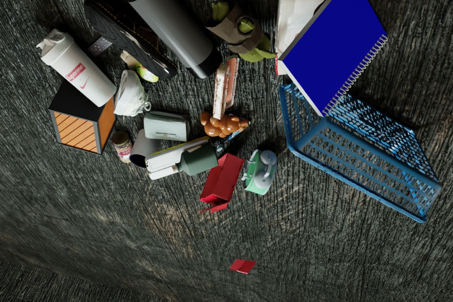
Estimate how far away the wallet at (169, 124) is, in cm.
135.8
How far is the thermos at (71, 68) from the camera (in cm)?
119.5
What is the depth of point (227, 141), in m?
1.320
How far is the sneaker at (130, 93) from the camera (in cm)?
123.4
